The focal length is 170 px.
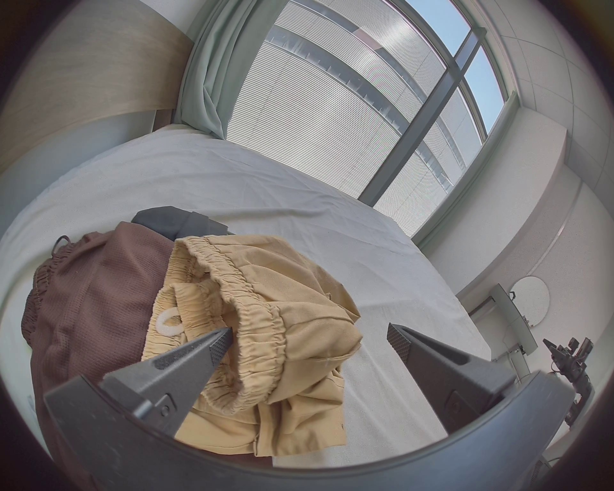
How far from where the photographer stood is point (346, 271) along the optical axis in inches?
16.55

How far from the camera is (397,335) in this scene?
0.256 ft

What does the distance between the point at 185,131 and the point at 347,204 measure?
3.220ft

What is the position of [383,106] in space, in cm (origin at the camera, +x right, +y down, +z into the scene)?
(58.1, -105.4, 94.2)

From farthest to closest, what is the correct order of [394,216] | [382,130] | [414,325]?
1. [394,216]
2. [382,130]
3. [414,325]

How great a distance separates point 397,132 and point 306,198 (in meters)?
1.167

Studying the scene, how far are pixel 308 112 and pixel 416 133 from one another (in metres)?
0.927

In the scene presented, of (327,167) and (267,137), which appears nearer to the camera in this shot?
(267,137)

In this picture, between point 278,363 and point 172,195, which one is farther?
point 172,195

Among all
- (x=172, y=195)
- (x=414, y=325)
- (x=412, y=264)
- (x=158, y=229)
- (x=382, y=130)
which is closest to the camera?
(x=158, y=229)

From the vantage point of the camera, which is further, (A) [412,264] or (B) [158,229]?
(A) [412,264]

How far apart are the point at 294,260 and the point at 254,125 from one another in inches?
40.40

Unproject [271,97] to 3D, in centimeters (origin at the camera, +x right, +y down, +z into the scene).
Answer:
(-20.4, -87.6, 76.1)

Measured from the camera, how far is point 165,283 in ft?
0.433

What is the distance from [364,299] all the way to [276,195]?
1.377ft

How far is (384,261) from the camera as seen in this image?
604mm

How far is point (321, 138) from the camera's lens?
1.027 m

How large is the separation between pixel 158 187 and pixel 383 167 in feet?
5.107

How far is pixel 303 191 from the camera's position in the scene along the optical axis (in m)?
0.735

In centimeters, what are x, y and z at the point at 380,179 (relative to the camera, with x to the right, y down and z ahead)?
(65.8, -59.7, 133.9)

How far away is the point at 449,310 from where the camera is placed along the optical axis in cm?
61.2

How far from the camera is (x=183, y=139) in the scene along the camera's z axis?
1.705ft

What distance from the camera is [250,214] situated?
37.9 centimetres
